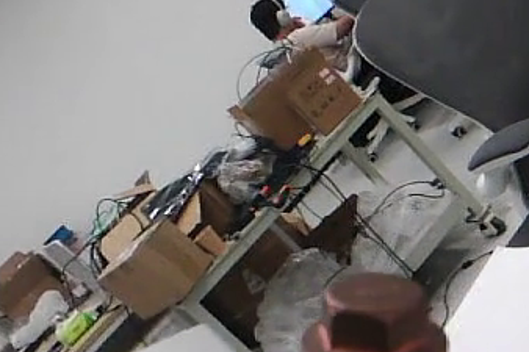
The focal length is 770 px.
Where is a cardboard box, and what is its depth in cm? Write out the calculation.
Position in the image: (158, 271)
Endpoints: (125, 302), (189, 238)
Span in pixels = sqrt((189 - 125)^2 + (302 - 238)^2) = 91 px
True span: about 27.0 cm
Depth = focal length * true span / span in pixels = 770 * 27.0 / 91 = 228.5 cm
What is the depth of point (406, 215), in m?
2.982
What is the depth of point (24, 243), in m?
3.716
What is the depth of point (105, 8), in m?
3.802
